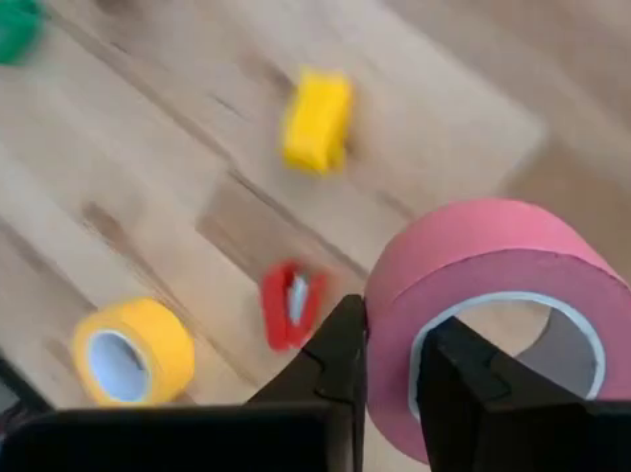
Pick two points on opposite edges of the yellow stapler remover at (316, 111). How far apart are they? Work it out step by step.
Physical size ≈ 4.0 cm
Endpoints: (310, 173), (321, 71)
Apparent size = √((321 − 310)² + (173 − 71)²) = 103 px
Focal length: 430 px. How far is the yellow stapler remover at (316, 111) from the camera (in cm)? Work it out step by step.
Distance from the camera = focal length × physical size ÷ apparent size = 430 × 4.0 ÷ 103 = 16.7 cm
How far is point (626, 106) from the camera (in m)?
0.148
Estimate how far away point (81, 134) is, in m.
0.231
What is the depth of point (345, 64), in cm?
17.6
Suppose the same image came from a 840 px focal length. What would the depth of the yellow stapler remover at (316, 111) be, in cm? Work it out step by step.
Distance from the camera = focal length × physical size ÷ apparent size = 840 × 4.0 ÷ 103 = 32.6 cm
